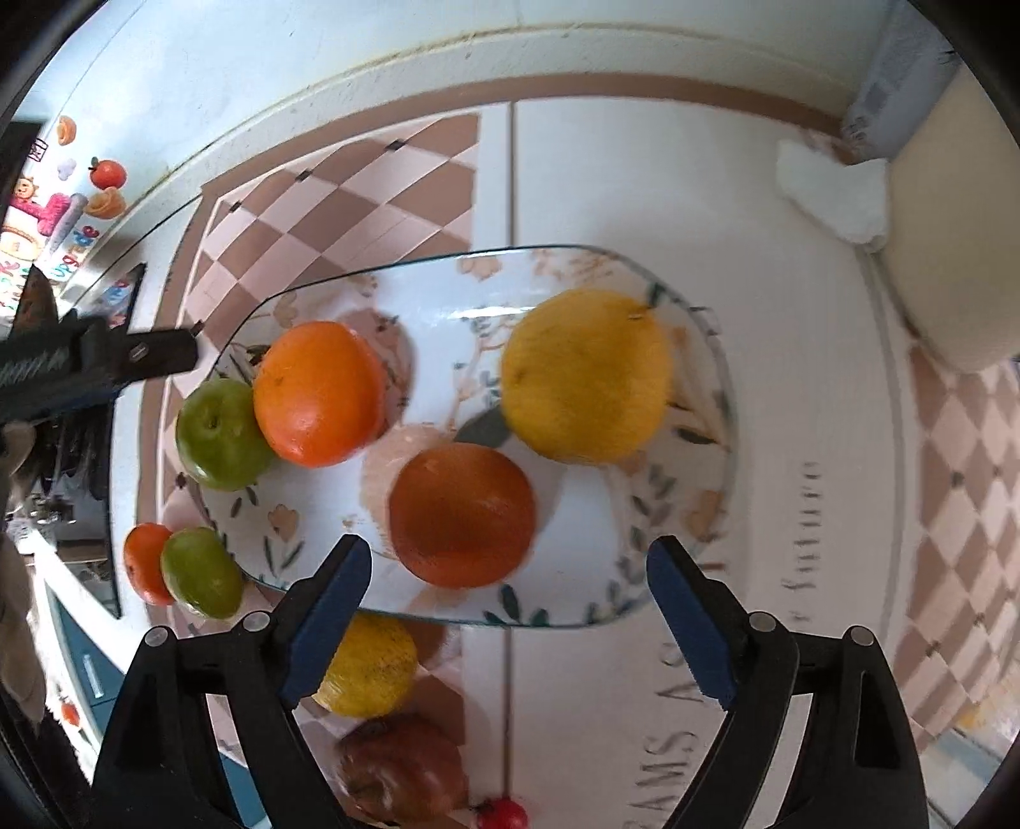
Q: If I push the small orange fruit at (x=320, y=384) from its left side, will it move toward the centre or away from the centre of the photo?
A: toward the centre
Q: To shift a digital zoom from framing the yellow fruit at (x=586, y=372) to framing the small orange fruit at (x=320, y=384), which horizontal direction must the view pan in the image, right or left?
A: left
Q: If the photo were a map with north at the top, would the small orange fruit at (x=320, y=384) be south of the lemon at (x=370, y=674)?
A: no
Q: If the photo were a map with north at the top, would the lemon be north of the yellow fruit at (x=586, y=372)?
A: no
